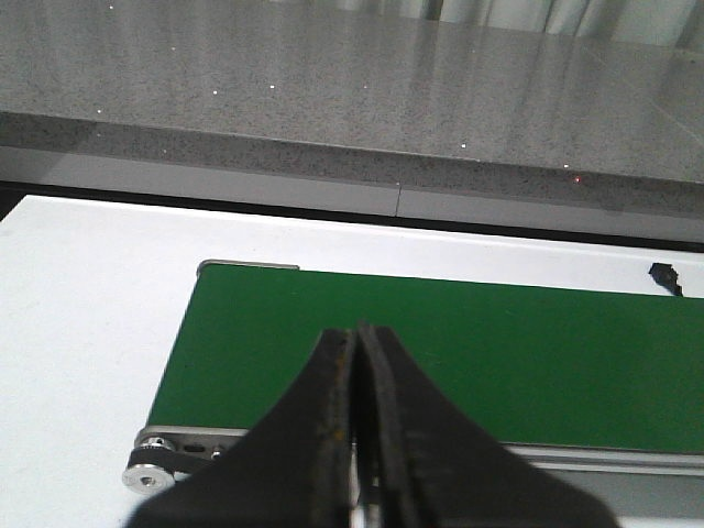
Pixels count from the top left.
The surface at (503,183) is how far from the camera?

Measured from the camera, the surface at (503,183) is 58.9 cm away.

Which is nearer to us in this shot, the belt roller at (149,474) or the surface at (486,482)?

From the camera's viewpoint, the closer of the belt roller at (149,474) and the surface at (486,482) is the surface at (486,482).

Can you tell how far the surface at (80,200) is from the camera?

Relative to the camera, the surface at (80,200) sits at a depth of 60.3 cm.

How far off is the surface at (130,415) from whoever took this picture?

The camera sees the surface at (130,415) at a depth of 38.8 cm.

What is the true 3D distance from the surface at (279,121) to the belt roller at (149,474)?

In the real scene, the surface at (279,121) and the belt roller at (149,474) are separated by 40.7 cm, point to point.

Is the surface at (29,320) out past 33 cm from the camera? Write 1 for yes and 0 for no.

1

